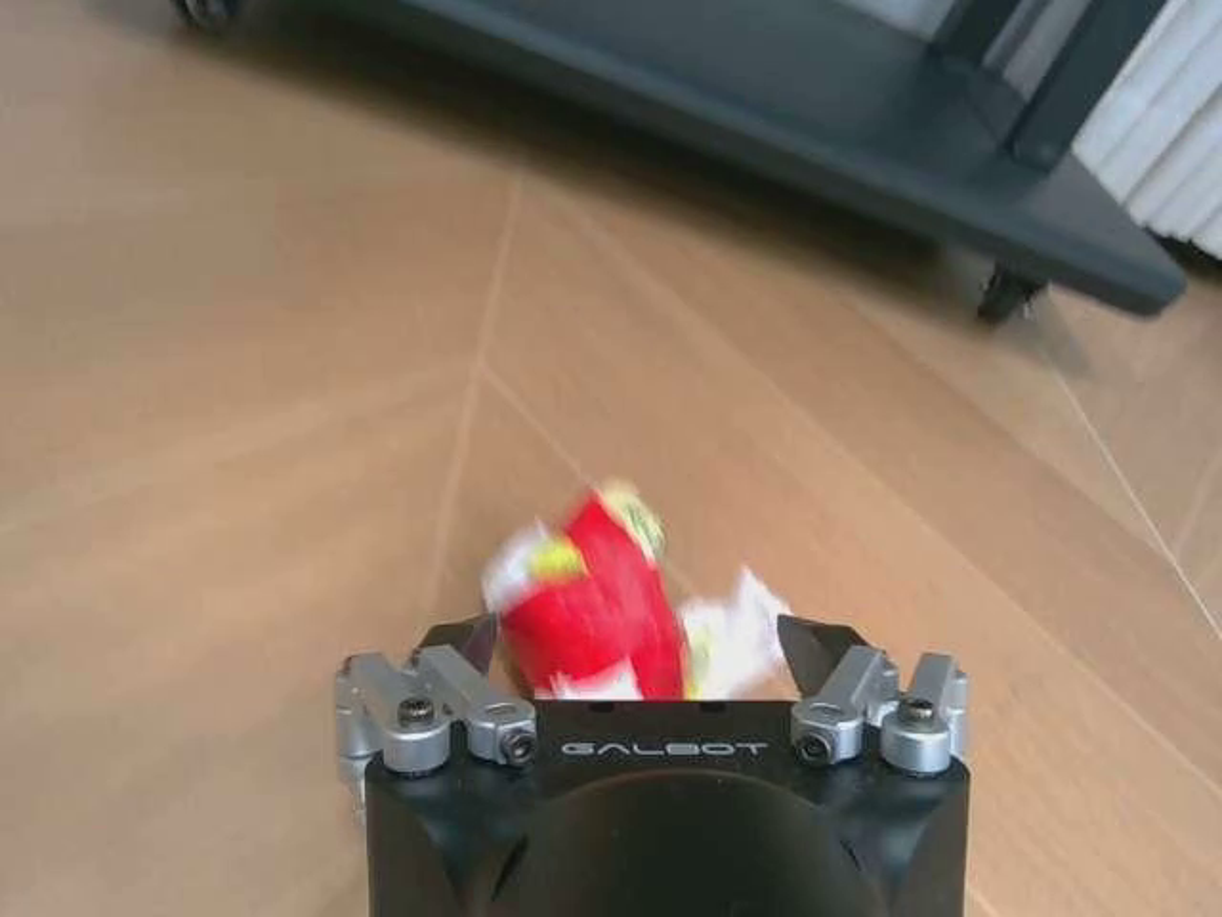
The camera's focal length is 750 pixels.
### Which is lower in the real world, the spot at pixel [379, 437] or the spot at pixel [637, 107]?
the spot at pixel [379, 437]

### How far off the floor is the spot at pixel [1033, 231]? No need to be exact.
approximately 8 centimeters

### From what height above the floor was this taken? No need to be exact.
approximately 21 centimeters

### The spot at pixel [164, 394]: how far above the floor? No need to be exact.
approximately 0 centimeters

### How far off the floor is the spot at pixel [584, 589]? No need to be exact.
approximately 5 centimeters

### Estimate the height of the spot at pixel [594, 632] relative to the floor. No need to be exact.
approximately 5 centimeters

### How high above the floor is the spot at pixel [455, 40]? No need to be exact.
approximately 6 centimeters

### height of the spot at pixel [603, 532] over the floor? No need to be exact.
approximately 6 centimeters

